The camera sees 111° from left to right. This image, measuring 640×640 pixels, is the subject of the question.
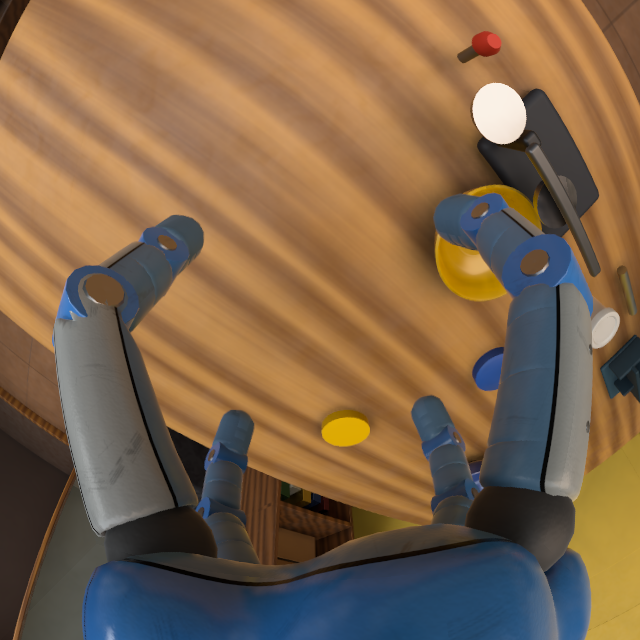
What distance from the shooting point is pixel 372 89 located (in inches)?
8.71

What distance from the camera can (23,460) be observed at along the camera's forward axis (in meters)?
1.627

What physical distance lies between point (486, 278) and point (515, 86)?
191 mm

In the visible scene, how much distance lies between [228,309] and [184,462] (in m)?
1.246

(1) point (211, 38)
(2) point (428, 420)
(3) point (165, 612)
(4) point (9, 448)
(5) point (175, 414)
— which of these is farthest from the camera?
(4) point (9, 448)

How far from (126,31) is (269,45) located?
135 mm

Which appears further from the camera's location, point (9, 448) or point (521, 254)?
point (9, 448)

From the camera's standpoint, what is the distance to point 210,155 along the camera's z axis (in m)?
0.248

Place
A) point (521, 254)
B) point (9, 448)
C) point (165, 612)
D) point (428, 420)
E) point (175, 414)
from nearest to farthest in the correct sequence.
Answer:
point (165, 612) < point (521, 254) < point (428, 420) < point (175, 414) < point (9, 448)

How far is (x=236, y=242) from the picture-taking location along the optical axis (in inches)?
11.53

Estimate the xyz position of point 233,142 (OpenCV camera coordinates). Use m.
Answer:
(-0.072, -0.148, 0.243)

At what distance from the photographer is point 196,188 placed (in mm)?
263

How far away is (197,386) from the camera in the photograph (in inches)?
15.40

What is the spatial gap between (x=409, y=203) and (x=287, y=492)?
4.393 feet

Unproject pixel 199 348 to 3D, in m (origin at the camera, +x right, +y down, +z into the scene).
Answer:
(-0.137, 0.032, 0.359)

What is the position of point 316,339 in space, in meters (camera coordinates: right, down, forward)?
(-0.004, 0.021, 0.355)

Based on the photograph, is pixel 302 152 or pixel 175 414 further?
pixel 175 414

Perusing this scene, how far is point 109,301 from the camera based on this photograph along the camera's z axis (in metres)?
0.057

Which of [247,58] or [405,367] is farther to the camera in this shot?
[405,367]

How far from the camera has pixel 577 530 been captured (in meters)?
0.724

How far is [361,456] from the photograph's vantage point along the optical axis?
0.479 m

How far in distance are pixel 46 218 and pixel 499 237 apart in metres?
0.402

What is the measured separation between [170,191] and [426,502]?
694mm
